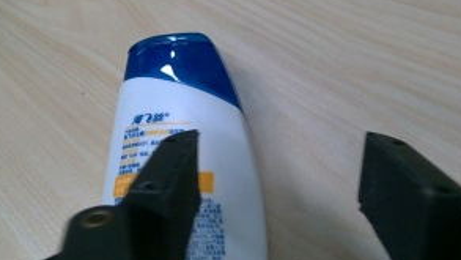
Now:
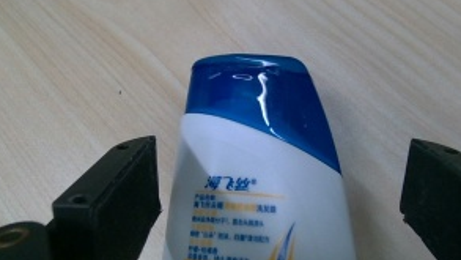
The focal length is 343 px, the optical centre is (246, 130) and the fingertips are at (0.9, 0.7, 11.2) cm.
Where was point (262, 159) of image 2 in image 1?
[173, 99]
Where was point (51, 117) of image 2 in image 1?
[28, 119]
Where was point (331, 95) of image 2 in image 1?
[245, 69]
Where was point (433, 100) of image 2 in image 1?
[325, 61]
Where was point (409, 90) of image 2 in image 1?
[307, 57]
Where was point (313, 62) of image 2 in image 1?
[232, 48]
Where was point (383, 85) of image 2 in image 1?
[286, 57]
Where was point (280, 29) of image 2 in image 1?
[206, 29]
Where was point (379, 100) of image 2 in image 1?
[285, 67]
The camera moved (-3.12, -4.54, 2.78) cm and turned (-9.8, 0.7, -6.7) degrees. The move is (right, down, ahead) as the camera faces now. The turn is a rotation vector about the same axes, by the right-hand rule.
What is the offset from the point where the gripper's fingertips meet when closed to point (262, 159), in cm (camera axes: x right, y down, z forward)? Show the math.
Same point in image 1: (173, 99)
Lens distortion: small
Without the rotation = (173, 99) rotated by (9.8, -0.7, 6.7) degrees = (174, 29)
Shift in y = 29 - 159 = -130 px
Pixels from centre = 29 - 130 = -101 px
Depth = (focal length * move down - pixels from centre * move ahead) / shift = (343 * (-4.54) - (-101) * 2.78) / (-130) = (-1557.22 - (-280.78)) / (-130) = -1276.44 / (-130) = 9.8 cm
Right of the camera = (x - centre x) * depth / focal length = (262 - 246) * 9.8 / 343 = 0.5 cm
Down from the camera = (y - centre y) * depth / focal length = (159 - 130) * 9.8 / 343 = 0.8 cm
Offset = (right, down, depth) - fingertips = (0.5, 0.8, 9.8) - (0.9, 0.7, 11.2) = (-0.4, 0.1, -1.4) cm
Is that point where the fingertips would close? yes
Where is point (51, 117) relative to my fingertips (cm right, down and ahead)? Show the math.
Same point in image 1: (28, 119)
Lens distortion: small
Without the rotation = (28, 119) rotated by (9.8, -0.7, 6.7) degrees = (22, 32)
Shift in y = 32 - 117 = -85 px
Pixels from centre = 32 - 130 = -98 px
Depth = (focal length * move down - pixels from centre * move ahead) / shift = (343 * (-4.54) - (-98) * 2.78) / (-85) = (-1557.22 - (-272.44)) / (-85) = -1284.78 / (-85) = 15.1 cm
Right of the camera = (x - centre x) * depth / focal length = (51 - 246) * 15.1 / 343 = -8.6 cm
Down from the camera = (y - centre y) * depth / focal length = (117 - 130) * 15.1 / 343 = -0.6 cm
Offset = (right, down, depth) - fingertips = (-8.6, -0.6, 15.1) - (0.9, 0.7, 11.2) = (-9.5, -1.3, 3.9) cm
Is that point where the fingertips would close? no
